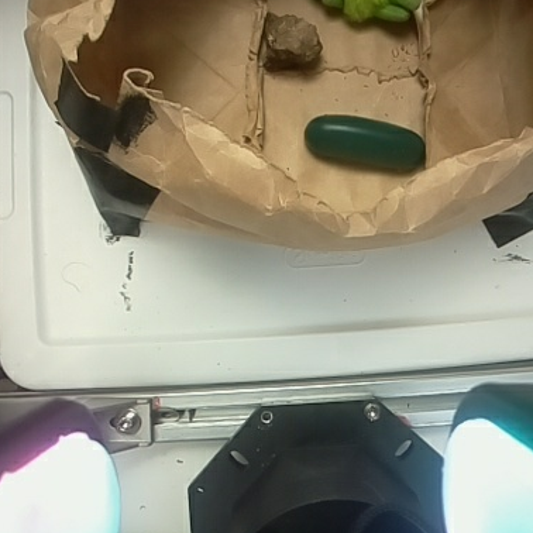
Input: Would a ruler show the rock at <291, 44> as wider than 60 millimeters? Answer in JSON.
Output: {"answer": false}
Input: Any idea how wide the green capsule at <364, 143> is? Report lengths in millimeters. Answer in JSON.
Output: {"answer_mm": 30}
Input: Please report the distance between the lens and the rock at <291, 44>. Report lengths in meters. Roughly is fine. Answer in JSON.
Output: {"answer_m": 0.28}
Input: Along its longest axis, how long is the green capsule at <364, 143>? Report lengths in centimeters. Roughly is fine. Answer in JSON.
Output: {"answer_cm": 7}
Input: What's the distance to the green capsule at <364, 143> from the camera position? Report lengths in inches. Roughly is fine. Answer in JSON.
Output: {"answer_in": 11}
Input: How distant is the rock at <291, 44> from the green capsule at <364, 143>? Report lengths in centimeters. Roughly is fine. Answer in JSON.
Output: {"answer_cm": 8}
